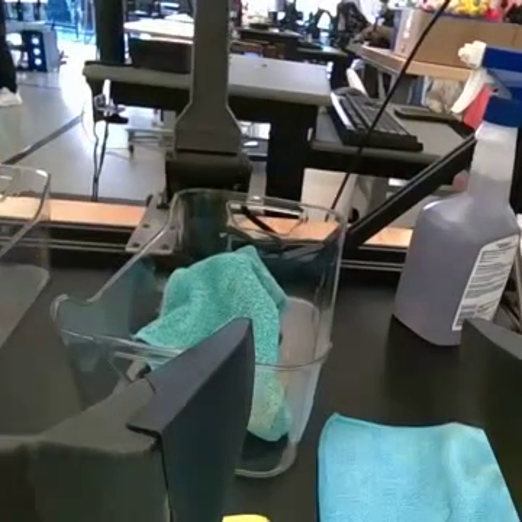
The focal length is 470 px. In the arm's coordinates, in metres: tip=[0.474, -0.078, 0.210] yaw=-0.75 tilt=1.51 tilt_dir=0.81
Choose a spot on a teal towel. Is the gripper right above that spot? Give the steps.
Teal towel: at (221, 290)
Going straight down, the gripper lands: below the picture
Error right in the picture ≈ -0.073 m
Error up in the picture ≈ 0.241 m
Picture right, in the arm's axes = (cos(yaw), sin(yaw)) = (cos(-0.75), sin(-0.75)) = (0.732, -0.682)
Picture up, in the arm's axes = (-sin(yaw), cos(yaw)) = (0.682, 0.732)
Move = error right · picture right + error up · picture up = -0.073 · (0.732, -0.682) + 0.241 · (0.682, 0.732) = (0.111, 0.226) m
Target = tip + move = (0.474, -0.078) + (0.111, 0.226) = (0.585, 0.148) m
Distance to move = √(0.111² + 0.226²) = 0.252 m
Lined up (within 0.02 m)? 0.252 ≥ 0.02, so no
